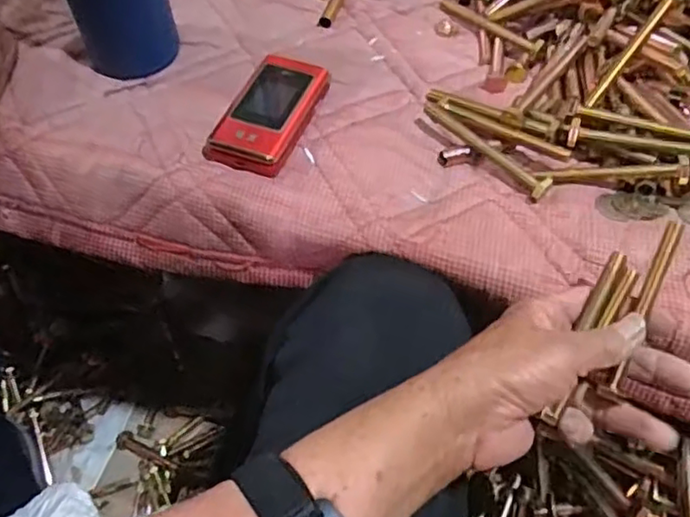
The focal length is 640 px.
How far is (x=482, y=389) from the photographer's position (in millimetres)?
316

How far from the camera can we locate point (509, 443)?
0.34m

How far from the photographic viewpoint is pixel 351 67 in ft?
1.70

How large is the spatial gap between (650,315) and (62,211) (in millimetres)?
417

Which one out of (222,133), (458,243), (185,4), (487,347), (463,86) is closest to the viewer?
(487,347)

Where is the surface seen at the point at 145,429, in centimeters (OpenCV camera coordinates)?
(-26.9, 23.0, 85.3)

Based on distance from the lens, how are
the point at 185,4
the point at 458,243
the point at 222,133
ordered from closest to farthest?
the point at 458,243
the point at 222,133
the point at 185,4

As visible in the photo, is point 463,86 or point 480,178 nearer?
point 480,178

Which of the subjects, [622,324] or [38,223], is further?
[38,223]

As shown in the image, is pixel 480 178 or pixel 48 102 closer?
pixel 480 178

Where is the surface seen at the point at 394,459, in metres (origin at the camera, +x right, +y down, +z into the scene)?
(0.023, 0.095, 0.300)

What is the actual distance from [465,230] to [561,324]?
0.09 metres

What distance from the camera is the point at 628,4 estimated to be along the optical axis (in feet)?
1.59

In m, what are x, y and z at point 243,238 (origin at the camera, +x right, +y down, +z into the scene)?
(-0.074, -0.015, 0.460)

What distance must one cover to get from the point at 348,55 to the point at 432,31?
76 mm

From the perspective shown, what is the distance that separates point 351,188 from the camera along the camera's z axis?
438 mm

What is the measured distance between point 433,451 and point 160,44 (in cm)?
39.8

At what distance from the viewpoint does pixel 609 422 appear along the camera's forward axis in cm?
35.3

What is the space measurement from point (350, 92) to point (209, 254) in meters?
0.17

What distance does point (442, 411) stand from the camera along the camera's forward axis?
31.3cm

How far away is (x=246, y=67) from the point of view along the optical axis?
1.677 feet

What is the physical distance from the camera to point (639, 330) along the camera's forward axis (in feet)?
1.13

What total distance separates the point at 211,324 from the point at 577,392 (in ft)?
2.07
